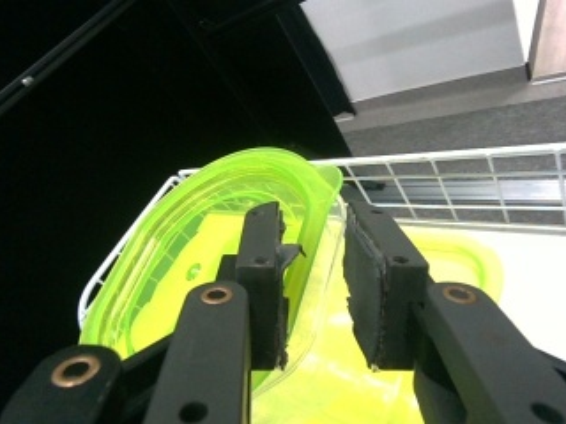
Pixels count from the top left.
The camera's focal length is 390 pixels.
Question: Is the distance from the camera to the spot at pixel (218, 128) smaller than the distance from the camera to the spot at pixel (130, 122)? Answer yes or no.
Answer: no

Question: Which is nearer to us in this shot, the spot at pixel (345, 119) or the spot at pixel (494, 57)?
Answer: the spot at pixel (494, 57)

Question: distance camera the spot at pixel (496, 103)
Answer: 5 ft

